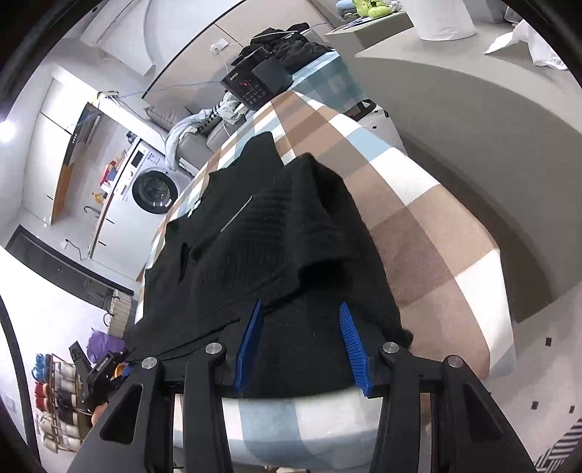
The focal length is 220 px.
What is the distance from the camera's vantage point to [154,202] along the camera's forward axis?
2036 mm

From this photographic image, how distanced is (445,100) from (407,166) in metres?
0.105

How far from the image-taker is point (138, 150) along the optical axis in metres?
1.614

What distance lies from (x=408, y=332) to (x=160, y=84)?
10.161ft

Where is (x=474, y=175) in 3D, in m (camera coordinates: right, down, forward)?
(0.222, -0.093, 0.205)

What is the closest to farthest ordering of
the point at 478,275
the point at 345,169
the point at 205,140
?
1. the point at 478,275
2. the point at 345,169
3. the point at 205,140

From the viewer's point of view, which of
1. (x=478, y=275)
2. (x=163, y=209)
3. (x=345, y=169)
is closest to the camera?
(x=478, y=275)

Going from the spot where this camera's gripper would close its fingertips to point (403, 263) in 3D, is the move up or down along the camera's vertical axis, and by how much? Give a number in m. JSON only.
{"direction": "up", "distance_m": 0.026}

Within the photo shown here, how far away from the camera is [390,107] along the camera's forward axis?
0.968ft

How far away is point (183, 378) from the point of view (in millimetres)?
65

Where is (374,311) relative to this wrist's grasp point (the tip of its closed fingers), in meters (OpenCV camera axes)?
(0.047, 0.003, 0.002)

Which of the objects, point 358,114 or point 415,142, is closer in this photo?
point 415,142

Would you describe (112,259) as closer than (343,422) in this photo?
No

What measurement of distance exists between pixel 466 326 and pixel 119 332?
6.701 ft

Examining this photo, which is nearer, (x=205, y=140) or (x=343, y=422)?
(x=343, y=422)

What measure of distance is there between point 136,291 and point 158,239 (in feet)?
10.029

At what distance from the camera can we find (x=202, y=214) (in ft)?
1.324

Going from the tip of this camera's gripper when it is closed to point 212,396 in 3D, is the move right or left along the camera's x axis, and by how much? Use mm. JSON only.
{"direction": "left", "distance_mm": 28}

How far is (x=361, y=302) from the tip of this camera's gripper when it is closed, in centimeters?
4.1

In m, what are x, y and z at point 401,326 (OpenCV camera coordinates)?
(0.065, 0.049, 0.123)

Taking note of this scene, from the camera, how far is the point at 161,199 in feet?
6.749

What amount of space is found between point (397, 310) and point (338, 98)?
1190 mm

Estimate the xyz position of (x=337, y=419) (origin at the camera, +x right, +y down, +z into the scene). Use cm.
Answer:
(2.6, 11.4, 11.5)

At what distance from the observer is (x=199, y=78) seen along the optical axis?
1.853 meters

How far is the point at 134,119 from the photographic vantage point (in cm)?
141.2

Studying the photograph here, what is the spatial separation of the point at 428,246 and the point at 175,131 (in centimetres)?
206.1

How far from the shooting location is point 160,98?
1.821 metres
